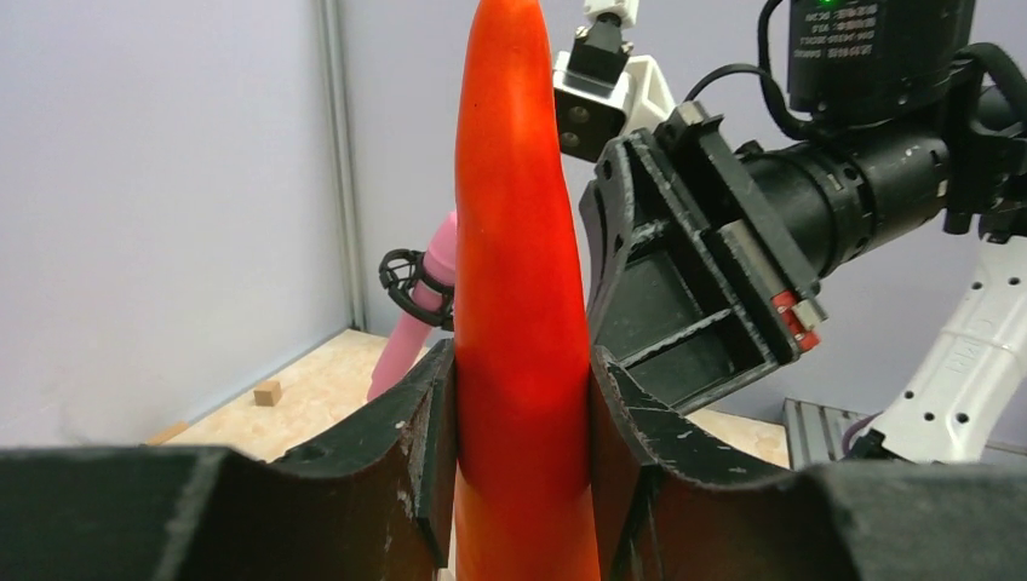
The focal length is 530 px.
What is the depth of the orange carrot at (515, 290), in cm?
11.7
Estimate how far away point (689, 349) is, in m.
0.182
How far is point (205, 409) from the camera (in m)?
0.701
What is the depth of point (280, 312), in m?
0.804
